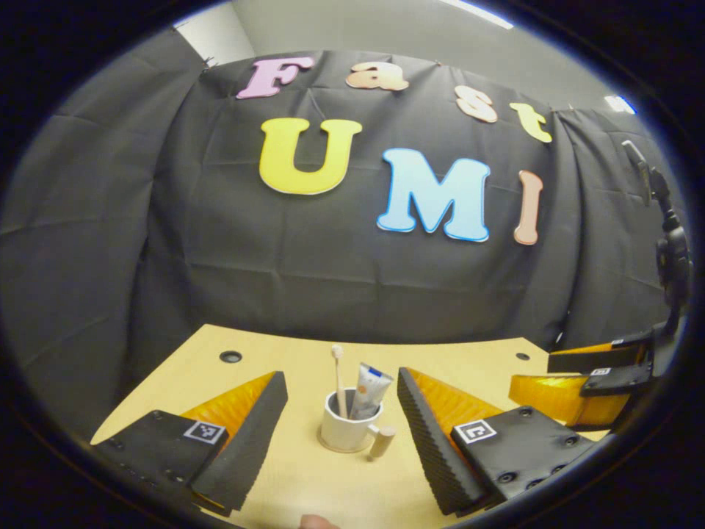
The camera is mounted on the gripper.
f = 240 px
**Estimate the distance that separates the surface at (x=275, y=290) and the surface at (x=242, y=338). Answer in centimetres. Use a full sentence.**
In the real scene, the surface at (x=275, y=290) and the surface at (x=242, y=338) are separated by 23.3 centimeters, point to point.

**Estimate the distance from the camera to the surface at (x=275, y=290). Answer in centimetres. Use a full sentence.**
Relative to the camera, the surface at (x=275, y=290) sits at a depth of 79.2 centimeters.

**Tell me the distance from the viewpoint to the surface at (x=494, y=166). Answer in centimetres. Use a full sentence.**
The surface at (x=494, y=166) lies at roughly 76.3 centimeters from the camera.

